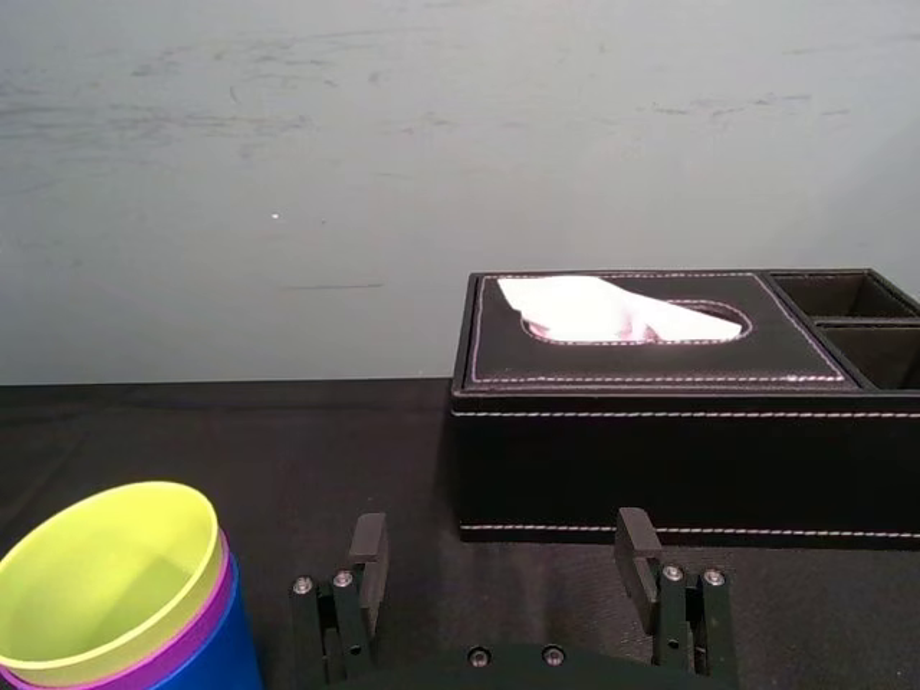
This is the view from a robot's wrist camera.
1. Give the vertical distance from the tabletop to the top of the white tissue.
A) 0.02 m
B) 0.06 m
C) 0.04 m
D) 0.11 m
D
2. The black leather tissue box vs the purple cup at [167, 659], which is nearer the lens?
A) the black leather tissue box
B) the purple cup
B
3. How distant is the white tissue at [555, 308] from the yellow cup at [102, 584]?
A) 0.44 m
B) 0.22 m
B
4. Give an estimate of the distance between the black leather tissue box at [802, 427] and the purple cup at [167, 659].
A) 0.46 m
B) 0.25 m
B
